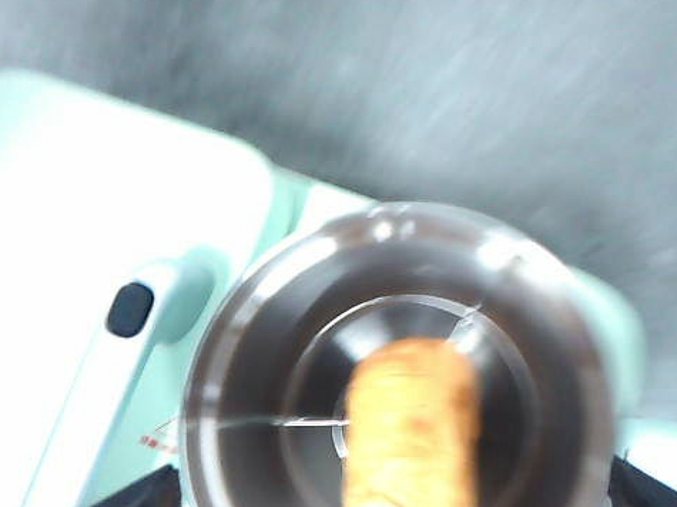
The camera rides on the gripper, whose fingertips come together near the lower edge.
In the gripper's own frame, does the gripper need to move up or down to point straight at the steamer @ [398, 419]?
down
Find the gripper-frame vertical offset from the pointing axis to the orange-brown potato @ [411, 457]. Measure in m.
down: 0.046 m
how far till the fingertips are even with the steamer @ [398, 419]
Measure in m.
0.089 m
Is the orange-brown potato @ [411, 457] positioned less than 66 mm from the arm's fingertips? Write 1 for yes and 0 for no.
0
